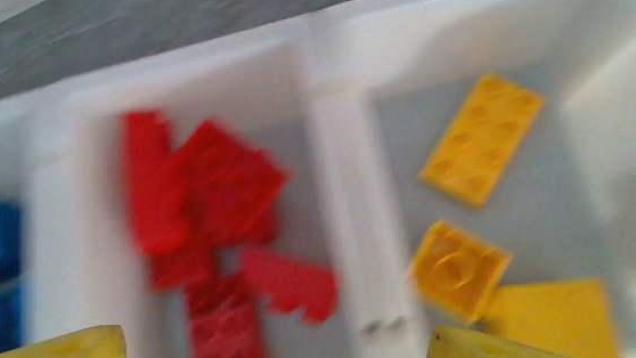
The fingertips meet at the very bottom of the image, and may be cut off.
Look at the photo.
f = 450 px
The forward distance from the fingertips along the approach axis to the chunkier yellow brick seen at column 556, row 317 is 2.5 inches.
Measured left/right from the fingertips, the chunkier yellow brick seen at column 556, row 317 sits 4.3 inches to the right.
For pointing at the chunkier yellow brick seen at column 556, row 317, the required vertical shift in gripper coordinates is down.
